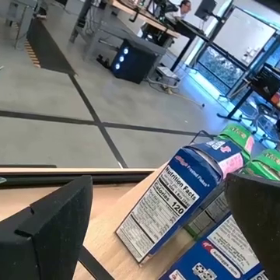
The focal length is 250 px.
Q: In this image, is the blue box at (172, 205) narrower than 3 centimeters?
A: no
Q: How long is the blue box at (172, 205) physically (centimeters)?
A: That's around 14.3 centimeters.
